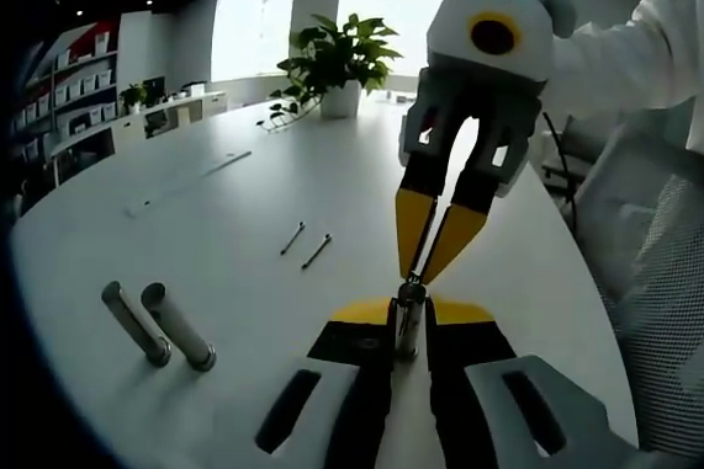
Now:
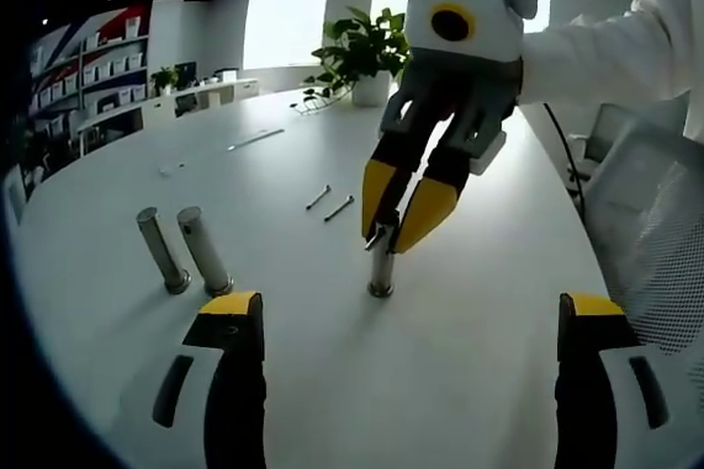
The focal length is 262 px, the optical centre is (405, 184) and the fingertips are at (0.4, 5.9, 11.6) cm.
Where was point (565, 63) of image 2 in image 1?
[576, 74]
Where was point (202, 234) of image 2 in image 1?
[171, 312]
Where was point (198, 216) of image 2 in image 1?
[162, 293]
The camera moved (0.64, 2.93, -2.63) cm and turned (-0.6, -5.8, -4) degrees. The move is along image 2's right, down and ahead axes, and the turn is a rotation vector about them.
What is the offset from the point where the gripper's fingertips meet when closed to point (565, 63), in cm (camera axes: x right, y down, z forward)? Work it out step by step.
Match in image 1: (576, 74)
Lens distortion: too large to triangulate
Depth: about 18.9 cm
Right of the camera: about 14.6 cm
Down from the camera: about -11.1 cm
From the fingertips = (right, down, depth) - fingertips = (14.6, -11.1, 18.9) - (0.4, 5.9, 11.6) = (14.2, -17.0, 7.3) cm
Between the fingers? no
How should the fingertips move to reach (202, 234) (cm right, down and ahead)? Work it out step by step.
Match in image 1: (171, 312)
Lens distortion: too large to triangulate
Depth: about 12.6 cm
Right of the camera: about -12.8 cm
Down from the camera: about 3.2 cm
From the fingertips = (right, down, depth) - fingertips = (-12.8, 3.2, 12.6) - (0.4, 5.9, 11.6) = (-13.2, -2.7, 1.0) cm
Between the fingers? no
